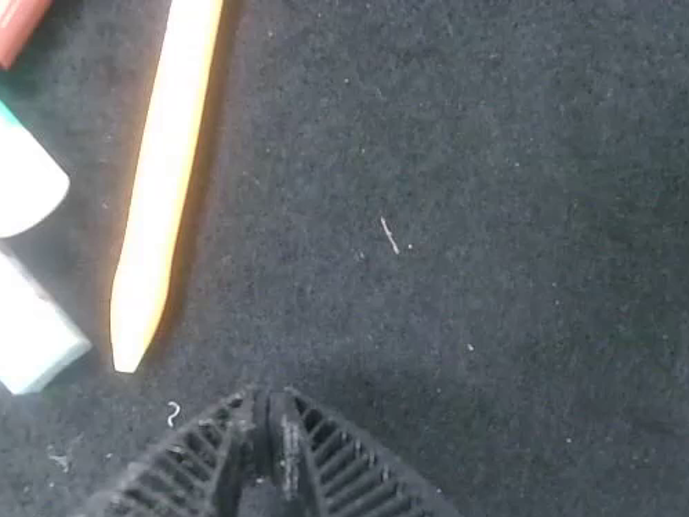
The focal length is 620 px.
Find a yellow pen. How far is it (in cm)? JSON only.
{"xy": [170, 166], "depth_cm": 13.8}
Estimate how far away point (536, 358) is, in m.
0.15
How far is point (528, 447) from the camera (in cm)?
15.0
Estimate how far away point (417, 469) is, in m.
0.15
